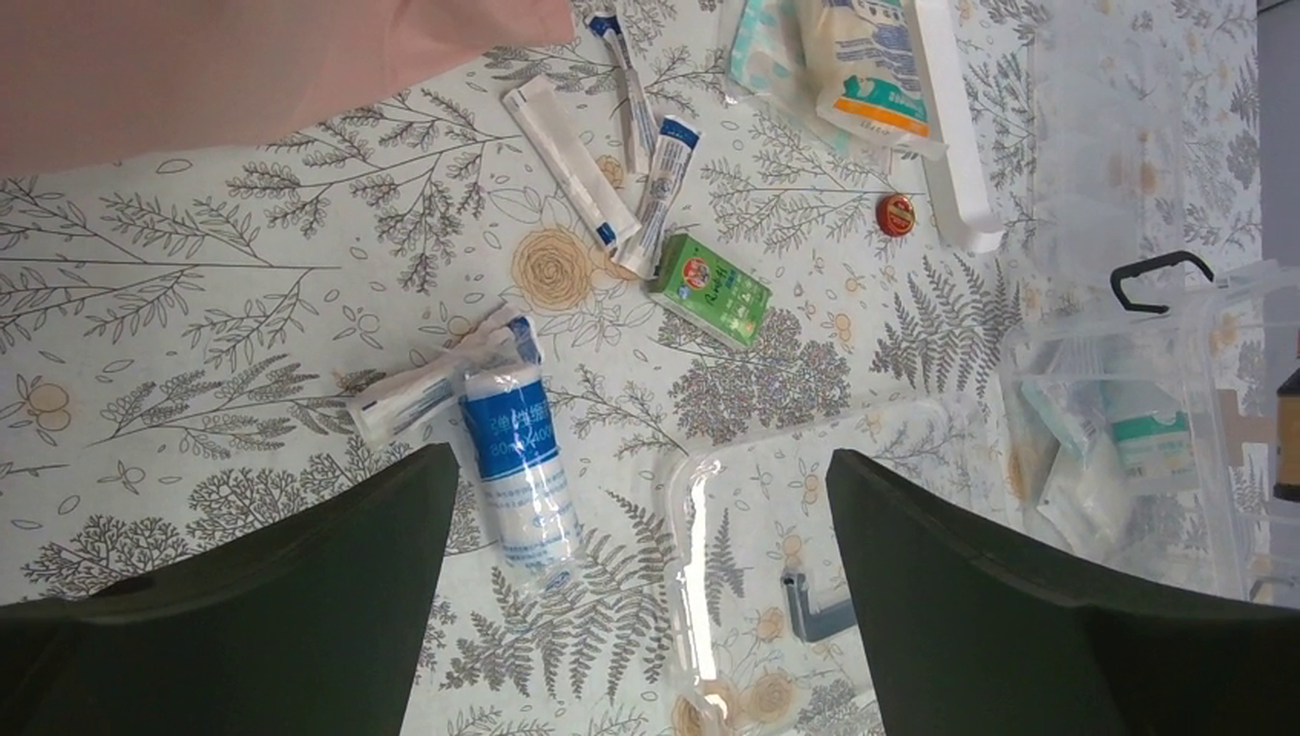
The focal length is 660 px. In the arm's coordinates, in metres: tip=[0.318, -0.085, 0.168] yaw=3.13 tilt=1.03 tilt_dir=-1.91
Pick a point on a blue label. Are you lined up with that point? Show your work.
Blue label: pixel (518, 460)
Going straight down, the gripper lands at: (497, 443)
Gap right in the picture ~ 0.008 m
Gap up in the picture ~ -0.007 m
Picture right, in the arm's axes = (cos(yaw), sin(yaw)) = (cos(3.13), sin(3.13)) = (-1.000, 0.012)
Picture up, in the arm's axes = (-sin(yaw), cos(yaw)) = (-0.012, -1.000)
Move = gap right * picture right + gap up * picture up = 0.008 * (-1.000, 0.012) + (-0.007) * (-0.012, -1.000) = (-0.008, 0.007) m
Goal = tip + move = (0.318, -0.085) + (-0.008, 0.007) = (0.310, -0.078) m
Distance to move = sqrt((-0.008)**2 + 0.007**2) = 0.011 m
Lined up (within 0.02 m)? 0.011 < 0.02, so yes
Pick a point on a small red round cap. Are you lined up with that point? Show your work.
Small red round cap: pixel (896, 215)
Going straight down, the gripper lands at: (497, 443)
Gap right in the picture ~ 0.247 m
Gap up in the picture ~ 0.135 m
Picture right, in the arm's axes = (cos(yaw), sin(yaw)) = (cos(3.13), sin(3.13)) = (-1.000, 0.012)
Picture up, in the arm's axes = (-sin(yaw), cos(yaw)) = (-0.012, -1.000)
Move = gap right * picture right + gap up * picture up = 0.247 * (-1.000, 0.012) + 0.135 * (-0.012, -1.000) = (-0.249, -0.132) m
Goal = tip + move = (0.318, -0.085) + (-0.249, -0.132) = (0.069, -0.217) m
Distance to move = sqrt((-0.249)**2 + (-0.132)**2) = 0.282 m
Lined up (within 0.02 m)? 0.282 >= 0.02, so no
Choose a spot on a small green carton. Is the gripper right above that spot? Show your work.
Small green carton: pixel (709, 289)
Going straight down, the gripper lands at: (497, 443)
Gap right in the picture ~ 0.105 m
Gap up in the picture ~ 0.074 m
Picture right, in the arm's axes = (cos(yaw), sin(yaw)) = (cos(3.13), sin(3.13)) = (-1.000, 0.012)
Picture up, in the arm's axes = (-sin(yaw), cos(yaw)) = (-0.012, -1.000)
Move = gap right * picture right + gap up * picture up = 0.105 * (-1.000, 0.012) + 0.074 * (-0.012, -1.000) = (-0.106, -0.073) m
Goal = tip + move = (0.318, -0.085) + (-0.106, -0.073) = (0.212, -0.158) m
Distance to move = sqrt((-0.106)**2 + (-0.073)**2) = 0.129 m
Lined up (within 0.02 m)? 0.129 >= 0.02, so no
